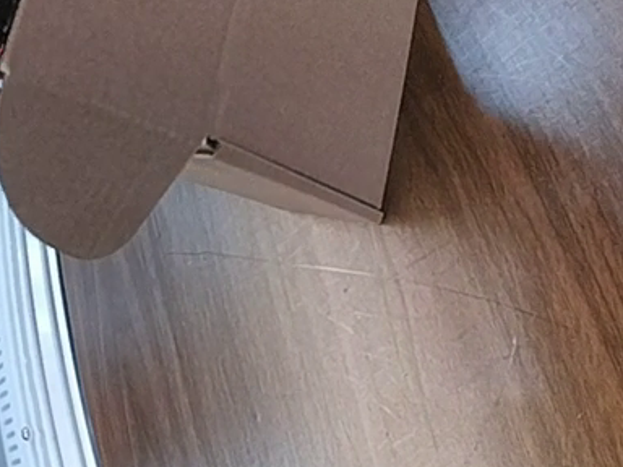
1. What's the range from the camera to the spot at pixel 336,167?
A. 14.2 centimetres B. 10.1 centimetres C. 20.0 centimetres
C
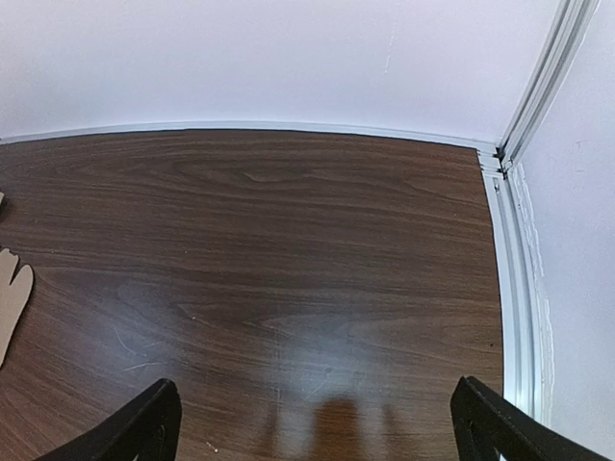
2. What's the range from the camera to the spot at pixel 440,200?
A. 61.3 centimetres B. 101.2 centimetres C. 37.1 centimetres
C
